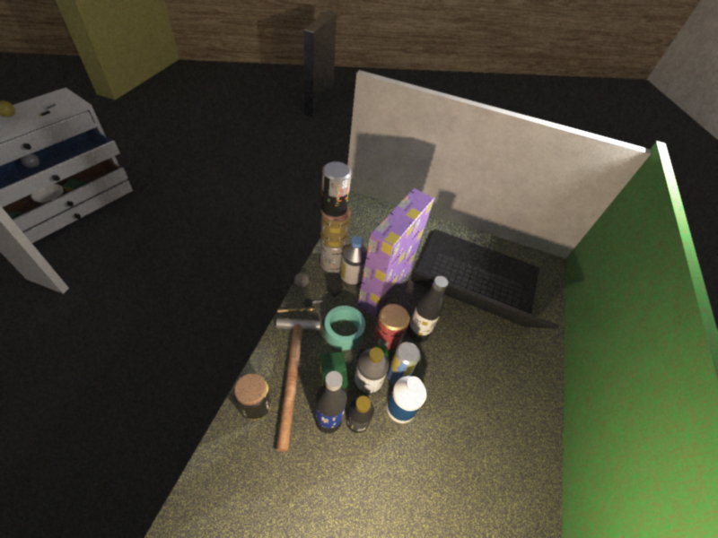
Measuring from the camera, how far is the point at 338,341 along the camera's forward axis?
95.2cm

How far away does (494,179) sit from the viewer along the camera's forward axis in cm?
114.6

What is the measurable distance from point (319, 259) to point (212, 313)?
84.9cm

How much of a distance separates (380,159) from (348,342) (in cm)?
60.0

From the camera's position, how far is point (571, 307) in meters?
1.102

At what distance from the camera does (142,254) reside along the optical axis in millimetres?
1927

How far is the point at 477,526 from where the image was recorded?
778 millimetres

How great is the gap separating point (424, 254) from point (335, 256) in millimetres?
297

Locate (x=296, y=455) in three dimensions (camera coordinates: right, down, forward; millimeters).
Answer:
(-132, 395, 823)

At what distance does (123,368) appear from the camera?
1569 mm

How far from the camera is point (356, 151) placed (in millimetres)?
1236

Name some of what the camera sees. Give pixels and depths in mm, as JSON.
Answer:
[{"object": "hammer", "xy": [292, 375], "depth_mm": 904}, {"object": "bottle", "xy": [406, 399], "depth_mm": 806}]

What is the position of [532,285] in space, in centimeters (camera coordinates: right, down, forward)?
(51.9, 5.0, 116.5)

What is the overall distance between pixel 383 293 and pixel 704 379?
62.1 centimetres

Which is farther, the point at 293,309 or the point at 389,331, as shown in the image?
the point at 293,309

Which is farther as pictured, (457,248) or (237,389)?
(457,248)

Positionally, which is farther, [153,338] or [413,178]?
[153,338]

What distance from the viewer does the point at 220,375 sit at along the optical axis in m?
1.593
